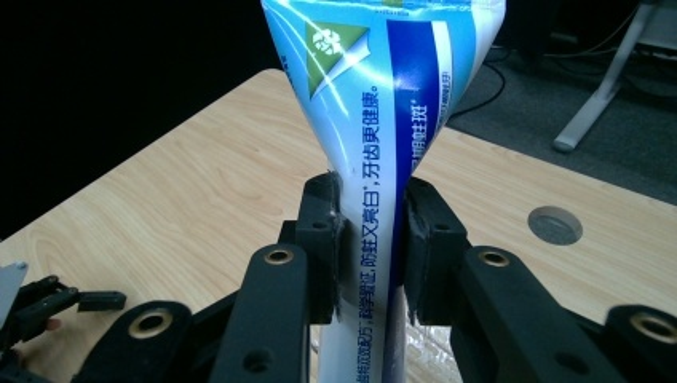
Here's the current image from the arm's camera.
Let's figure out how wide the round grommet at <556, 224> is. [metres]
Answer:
The physical width of the round grommet at <556, 224> comes out to 0.050 metres.
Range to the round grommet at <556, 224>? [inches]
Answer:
From the viewpoint of this photo, the round grommet at <556, 224> is 14.0 inches away.
